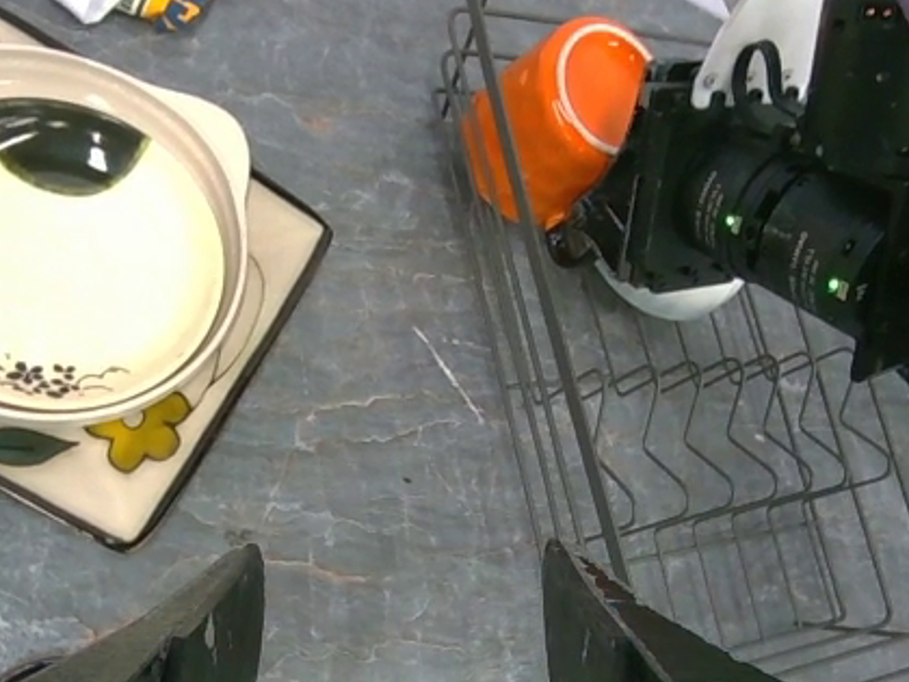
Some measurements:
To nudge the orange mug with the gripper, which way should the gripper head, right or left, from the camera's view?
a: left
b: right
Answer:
b
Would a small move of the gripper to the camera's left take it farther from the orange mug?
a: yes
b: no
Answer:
a
